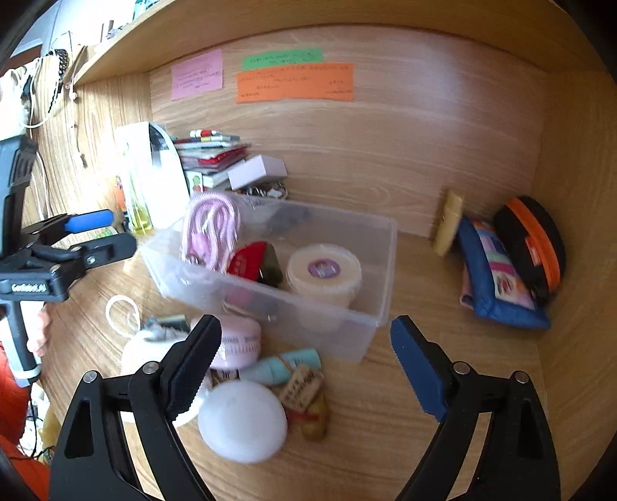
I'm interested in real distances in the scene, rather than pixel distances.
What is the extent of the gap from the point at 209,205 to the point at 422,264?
30.9 centimetres

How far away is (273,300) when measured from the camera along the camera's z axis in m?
0.183

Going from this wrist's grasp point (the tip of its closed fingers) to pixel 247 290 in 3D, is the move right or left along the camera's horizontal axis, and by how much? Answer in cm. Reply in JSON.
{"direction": "left", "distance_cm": 4.8}

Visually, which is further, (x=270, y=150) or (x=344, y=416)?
(x=270, y=150)

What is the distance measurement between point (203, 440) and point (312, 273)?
0.585ft

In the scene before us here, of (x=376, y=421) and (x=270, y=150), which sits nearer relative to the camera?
(x=376, y=421)

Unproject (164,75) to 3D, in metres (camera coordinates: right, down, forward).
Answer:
(-0.319, -0.411, 0.350)

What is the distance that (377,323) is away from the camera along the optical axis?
0.512 feet

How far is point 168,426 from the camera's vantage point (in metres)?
0.042

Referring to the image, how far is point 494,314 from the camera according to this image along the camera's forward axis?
7.35 inches

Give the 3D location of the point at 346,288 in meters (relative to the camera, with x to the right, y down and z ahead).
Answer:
(0.033, 0.026, 0.191)

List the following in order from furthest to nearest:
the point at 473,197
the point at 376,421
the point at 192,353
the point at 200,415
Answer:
the point at 473,197
the point at 376,421
the point at 200,415
the point at 192,353

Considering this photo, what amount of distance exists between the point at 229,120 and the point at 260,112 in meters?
0.072

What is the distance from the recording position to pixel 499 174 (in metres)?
0.267

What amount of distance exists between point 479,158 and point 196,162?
44.0cm

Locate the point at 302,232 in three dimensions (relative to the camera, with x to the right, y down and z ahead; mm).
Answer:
(-4, -33, 332)

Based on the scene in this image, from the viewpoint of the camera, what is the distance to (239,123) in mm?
383

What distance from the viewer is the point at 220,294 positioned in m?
0.213

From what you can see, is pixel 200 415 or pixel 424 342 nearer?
pixel 424 342

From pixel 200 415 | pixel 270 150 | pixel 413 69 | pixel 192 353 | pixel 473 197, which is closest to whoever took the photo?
pixel 192 353

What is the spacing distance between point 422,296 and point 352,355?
135 mm

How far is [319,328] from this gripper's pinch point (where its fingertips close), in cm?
6.2

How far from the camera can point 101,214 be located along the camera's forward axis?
18.1cm

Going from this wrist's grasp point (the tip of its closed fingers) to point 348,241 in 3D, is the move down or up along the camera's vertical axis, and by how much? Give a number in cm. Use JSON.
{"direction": "up", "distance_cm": 5.7}

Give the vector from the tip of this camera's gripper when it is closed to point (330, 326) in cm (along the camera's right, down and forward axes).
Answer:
(1.8, 1.7, 5.0)

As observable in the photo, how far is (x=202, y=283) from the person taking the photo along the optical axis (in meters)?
0.214

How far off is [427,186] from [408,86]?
0.536 feet
